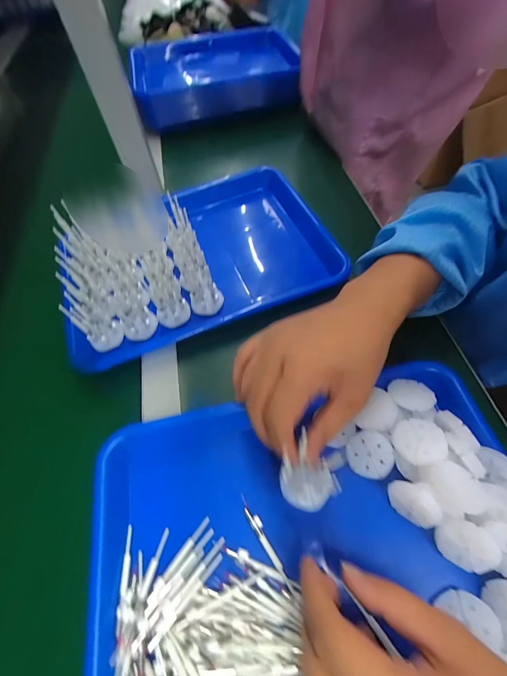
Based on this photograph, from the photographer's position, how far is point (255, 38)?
68.0cm

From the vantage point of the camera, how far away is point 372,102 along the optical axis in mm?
439

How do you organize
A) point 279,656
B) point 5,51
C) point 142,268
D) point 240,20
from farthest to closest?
point 5,51, point 240,20, point 142,268, point 279,656

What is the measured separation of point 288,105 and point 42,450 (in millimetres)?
907

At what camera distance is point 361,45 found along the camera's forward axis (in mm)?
387

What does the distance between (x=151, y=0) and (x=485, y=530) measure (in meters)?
1.208

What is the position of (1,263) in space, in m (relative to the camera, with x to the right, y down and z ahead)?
(-0.522, -0.155, 0.655)

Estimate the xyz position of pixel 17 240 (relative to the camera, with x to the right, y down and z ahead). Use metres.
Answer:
(-0.494, -0.204, 0.662)

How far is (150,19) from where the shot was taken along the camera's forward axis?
77.1 cm

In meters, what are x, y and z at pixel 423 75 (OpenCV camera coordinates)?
(0.217, -0.336, 0.405)

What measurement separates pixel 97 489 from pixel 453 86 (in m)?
0.625

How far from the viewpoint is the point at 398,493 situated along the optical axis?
24.4 cm

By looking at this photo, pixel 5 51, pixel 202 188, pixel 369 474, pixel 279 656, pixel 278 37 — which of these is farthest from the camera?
pixel 5 51

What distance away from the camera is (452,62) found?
1.266 ft

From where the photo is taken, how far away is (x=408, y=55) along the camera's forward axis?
15.48 inches

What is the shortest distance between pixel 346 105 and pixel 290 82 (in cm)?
18.9

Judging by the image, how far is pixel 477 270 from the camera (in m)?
0.287

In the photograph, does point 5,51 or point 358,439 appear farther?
point 5,51

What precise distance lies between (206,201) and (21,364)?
0.585 m

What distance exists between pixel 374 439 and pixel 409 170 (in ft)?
1.644

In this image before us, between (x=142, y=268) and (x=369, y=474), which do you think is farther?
(x=142, y=268)

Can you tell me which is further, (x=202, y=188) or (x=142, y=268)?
(x=202, y=188)

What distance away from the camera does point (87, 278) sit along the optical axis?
0.358 metres
